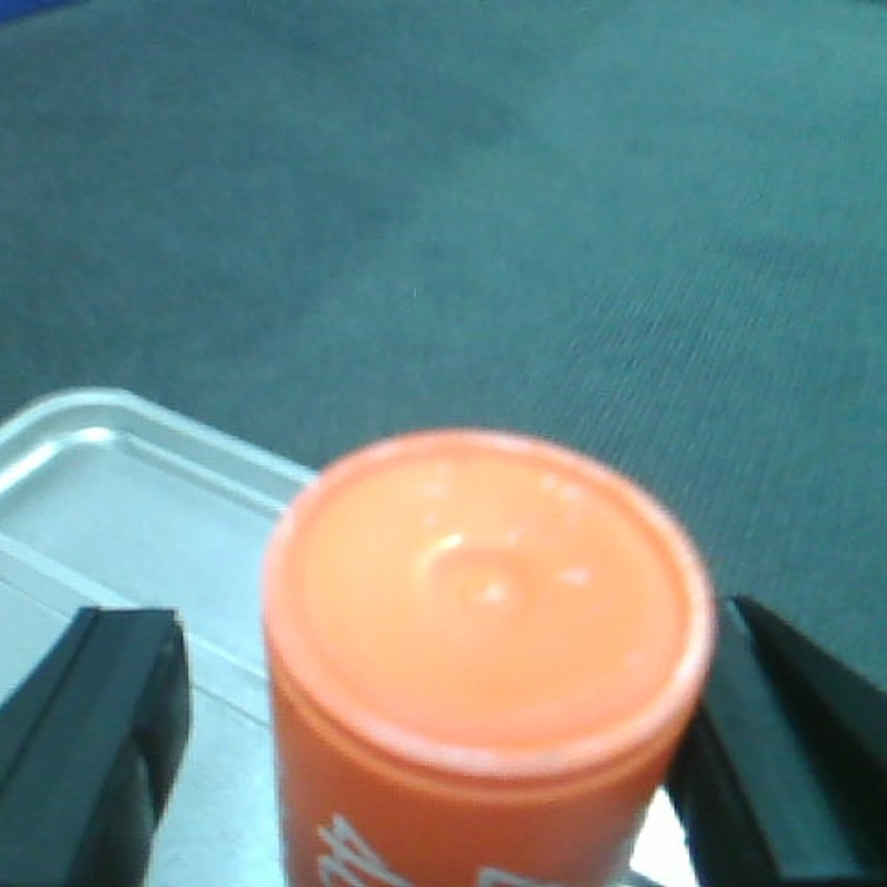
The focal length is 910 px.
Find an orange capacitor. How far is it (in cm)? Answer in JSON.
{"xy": [485, 640], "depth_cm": 7.9}
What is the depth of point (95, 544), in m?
0.197
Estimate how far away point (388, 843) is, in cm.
7.6
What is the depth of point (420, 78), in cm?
47.1
